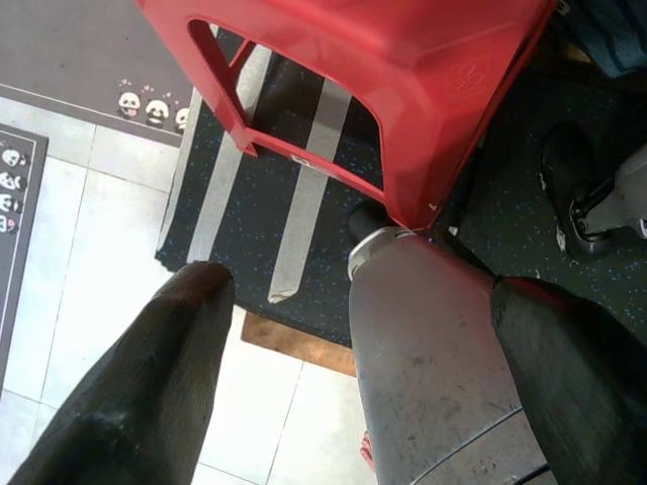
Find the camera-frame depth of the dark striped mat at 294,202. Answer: roughly 64.5 centimeters
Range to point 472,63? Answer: roughly 20.8 centimeters
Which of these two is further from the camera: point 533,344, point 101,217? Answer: point 101,217
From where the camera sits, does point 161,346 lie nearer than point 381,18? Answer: yes
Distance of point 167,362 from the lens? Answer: roughly 6.1 centimeters
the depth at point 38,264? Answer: roughly 85.5 centimeters
